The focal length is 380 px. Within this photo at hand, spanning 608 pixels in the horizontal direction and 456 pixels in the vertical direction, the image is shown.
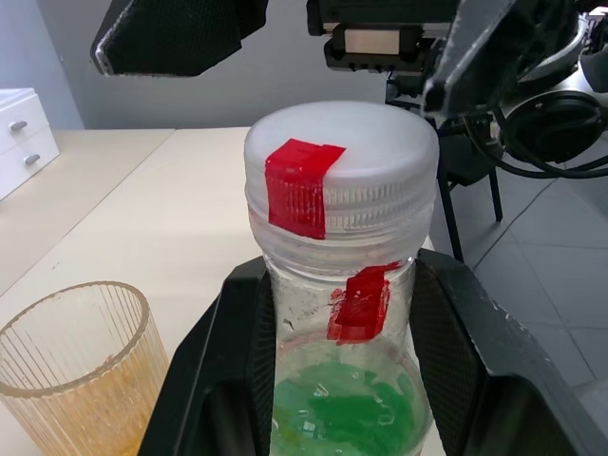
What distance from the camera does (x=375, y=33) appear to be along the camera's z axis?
11.2 cm

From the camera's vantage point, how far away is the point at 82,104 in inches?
32.55

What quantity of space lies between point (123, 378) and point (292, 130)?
0.17 meters

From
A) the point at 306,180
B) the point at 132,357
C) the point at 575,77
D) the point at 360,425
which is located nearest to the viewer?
the point at 306,180

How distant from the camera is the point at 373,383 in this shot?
9.0 cm

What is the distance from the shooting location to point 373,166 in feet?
0.20

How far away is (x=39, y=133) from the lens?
1.890 feet

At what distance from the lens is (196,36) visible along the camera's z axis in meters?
0.08

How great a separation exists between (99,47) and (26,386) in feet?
0.60

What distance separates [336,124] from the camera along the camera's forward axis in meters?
0.07

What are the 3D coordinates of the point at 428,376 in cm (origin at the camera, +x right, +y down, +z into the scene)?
(2.6, 3.2, 7.8)

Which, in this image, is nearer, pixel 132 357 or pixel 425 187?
pixel 425 187

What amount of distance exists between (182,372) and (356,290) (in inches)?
1.33

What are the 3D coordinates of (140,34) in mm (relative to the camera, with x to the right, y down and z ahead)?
(-33, -37, 74)

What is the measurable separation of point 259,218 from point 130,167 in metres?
0.56

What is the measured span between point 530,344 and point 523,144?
0.25 m

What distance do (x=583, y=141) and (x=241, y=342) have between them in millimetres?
293

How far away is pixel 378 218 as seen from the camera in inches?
2.48

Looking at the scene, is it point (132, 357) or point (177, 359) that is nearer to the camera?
point (177, 359)

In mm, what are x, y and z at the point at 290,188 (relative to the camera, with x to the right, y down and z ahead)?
(-2, -6, 62)

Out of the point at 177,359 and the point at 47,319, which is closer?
the point at 177,359

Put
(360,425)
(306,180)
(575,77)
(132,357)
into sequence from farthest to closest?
(575,77), (132,357), (360,425), (306,180)

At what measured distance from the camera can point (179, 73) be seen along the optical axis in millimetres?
83
